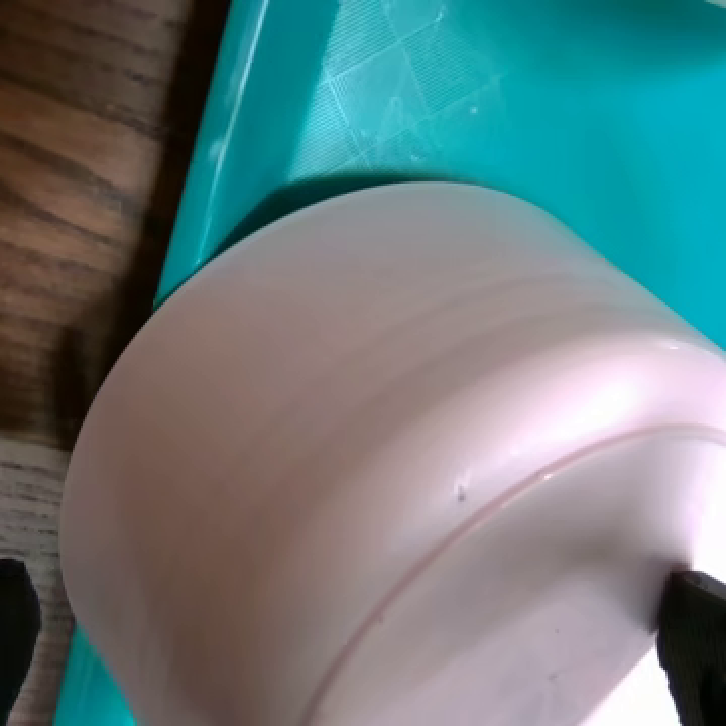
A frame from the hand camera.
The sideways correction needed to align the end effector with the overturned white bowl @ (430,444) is 0.9 cm to the right.
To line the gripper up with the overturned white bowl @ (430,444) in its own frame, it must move 3.5 cm up.
